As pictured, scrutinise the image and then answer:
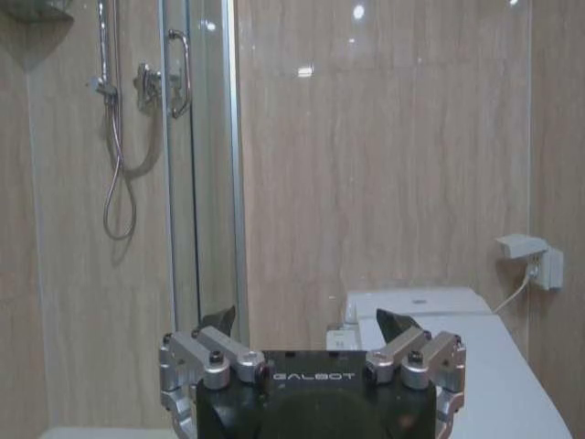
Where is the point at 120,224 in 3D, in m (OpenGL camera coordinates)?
(-0.712, 0.000, -1.201)

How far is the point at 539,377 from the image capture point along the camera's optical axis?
3.465 ft

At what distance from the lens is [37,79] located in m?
1.224

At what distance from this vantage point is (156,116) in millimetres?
1175

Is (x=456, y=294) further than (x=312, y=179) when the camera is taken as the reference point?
No

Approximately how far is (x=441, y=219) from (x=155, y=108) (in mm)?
1155

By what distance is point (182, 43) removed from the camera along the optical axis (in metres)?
0.793

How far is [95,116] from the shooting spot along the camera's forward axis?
1.203 metres

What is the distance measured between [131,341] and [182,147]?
75.6 centimetres

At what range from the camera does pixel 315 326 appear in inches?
45.48

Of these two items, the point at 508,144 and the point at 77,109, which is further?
the point at 77,109

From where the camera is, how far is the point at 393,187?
3.668ft

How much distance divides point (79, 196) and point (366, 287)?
1200 millimetres

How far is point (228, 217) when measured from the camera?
110.0cm

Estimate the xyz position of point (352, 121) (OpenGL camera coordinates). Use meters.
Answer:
(0.215, 0.292, -1.117)

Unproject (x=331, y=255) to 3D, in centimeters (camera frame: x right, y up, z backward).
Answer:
(13.9, -9.0, -114.9)

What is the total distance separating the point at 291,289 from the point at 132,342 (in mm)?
670

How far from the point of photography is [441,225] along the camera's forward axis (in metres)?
1.113

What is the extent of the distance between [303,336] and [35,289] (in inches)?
43.48

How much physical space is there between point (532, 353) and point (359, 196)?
2.514 feet

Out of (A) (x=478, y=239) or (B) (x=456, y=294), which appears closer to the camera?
(B) (x=456, y=294)

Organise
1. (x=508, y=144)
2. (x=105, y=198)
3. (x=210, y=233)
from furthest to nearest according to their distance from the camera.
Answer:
(x=105, y=198)
(x=508, y=144)
(x=210, y=233)

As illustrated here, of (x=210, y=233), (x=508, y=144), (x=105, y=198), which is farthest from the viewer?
(x=105, y=198)
